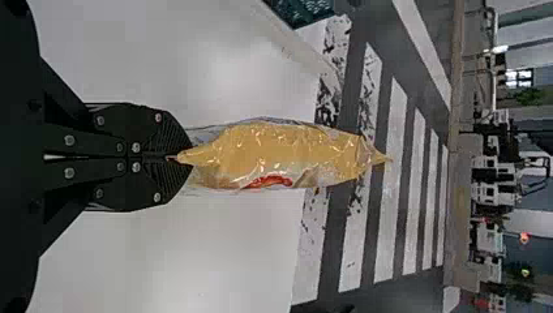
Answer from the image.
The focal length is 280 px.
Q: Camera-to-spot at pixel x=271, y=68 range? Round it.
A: Maybe 55 centimeters.
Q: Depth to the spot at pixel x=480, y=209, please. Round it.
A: I'd say 820 centimeters.
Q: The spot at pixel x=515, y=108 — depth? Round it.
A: Approximately 1146 centimeters.
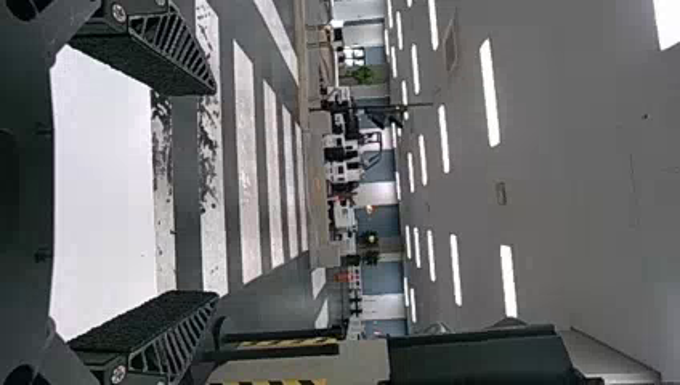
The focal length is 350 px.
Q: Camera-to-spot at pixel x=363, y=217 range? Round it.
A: Maybe 1446 centimeters.
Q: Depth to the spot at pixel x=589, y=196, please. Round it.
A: I'd say 246 centimeters.
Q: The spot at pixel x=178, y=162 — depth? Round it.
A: Approximately 211 centimeters.
